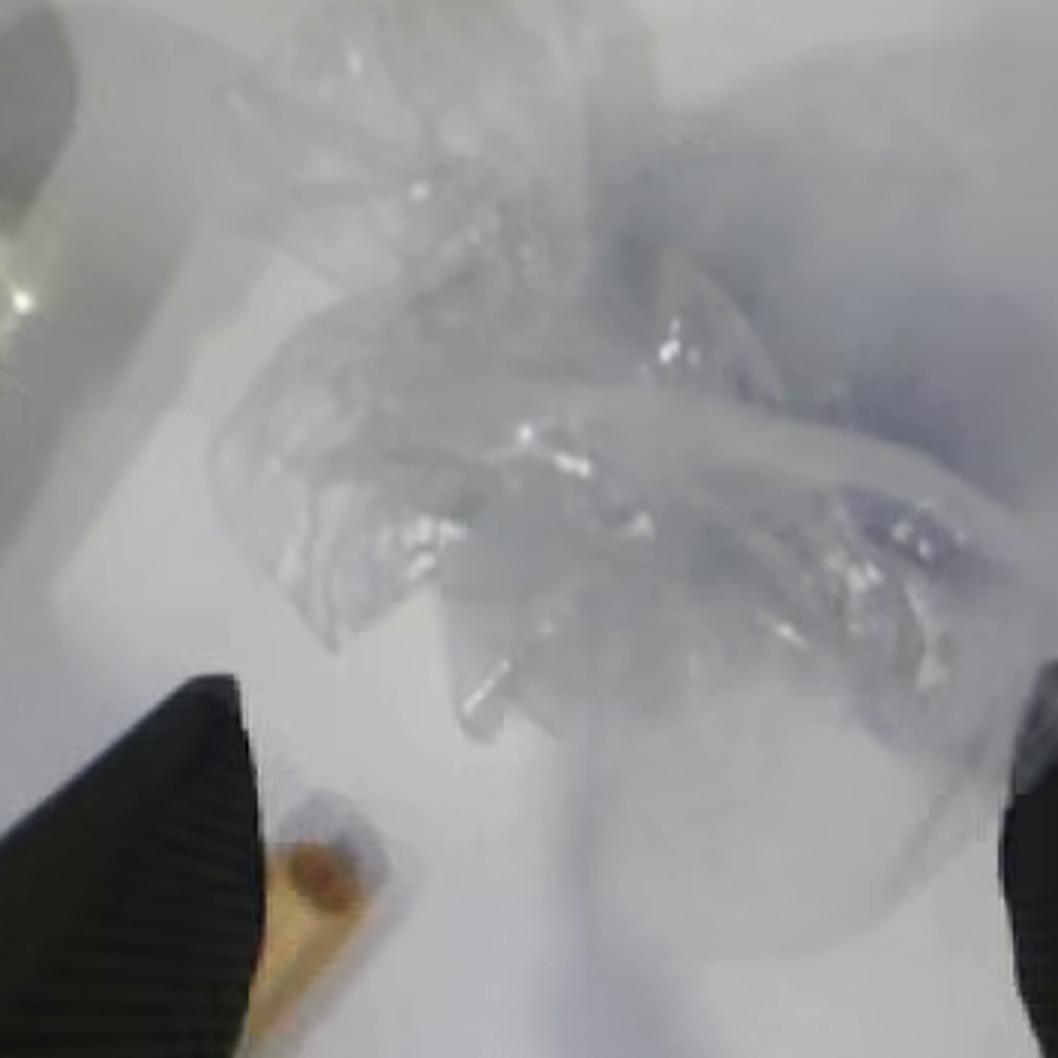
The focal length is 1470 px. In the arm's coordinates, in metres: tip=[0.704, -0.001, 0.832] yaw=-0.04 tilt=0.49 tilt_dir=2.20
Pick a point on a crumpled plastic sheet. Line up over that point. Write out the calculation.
Crumpled plastic sheet: pixel (573, 520)
Spot straight below the gripper: (719, 628)
Offset right in the picture ≈ -0.016 m
Offset up in the picture ≈ 0.010 m
Picture right, in the arm's axes = (cos(yaw), sin(yaw)) = (cos(-0.04), sin(-0.04)) = (0.999, -0.040)
Picture up, in the arm's axes = (-sin(yaw), cos(yaw)) = (0.040, 0.999)
Move = offset right · picture right + offset up · picture up = -0.016 · (0.999, -0.040) + 0.010 · (0.040, 0.999) = (-0.016, 0.011) m
Target = tip + move = (0.704, -0.001) + (-0.016, 0.011) = (0.688, 0.010) m
Length of the move = √((-0.016)² + 0.011²) = 0.019 m
Lined up before moving (within 0.02 m)? 0.019 < 0.02, so yes
